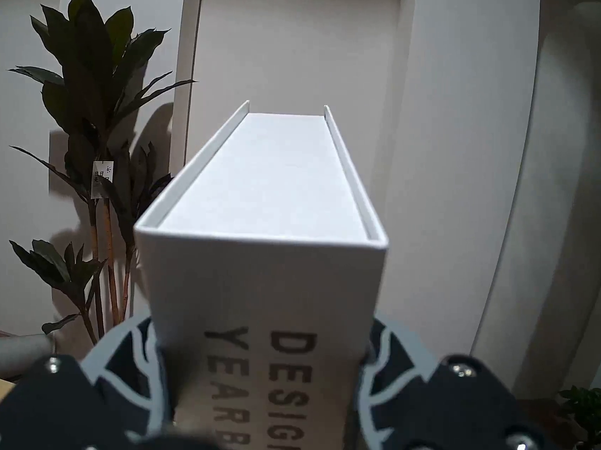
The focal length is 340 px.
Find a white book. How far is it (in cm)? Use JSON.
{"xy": [261, 248], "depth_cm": 7.4}
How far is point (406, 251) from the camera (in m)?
1.259
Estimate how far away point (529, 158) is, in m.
1.346
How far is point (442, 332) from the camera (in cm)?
131.2
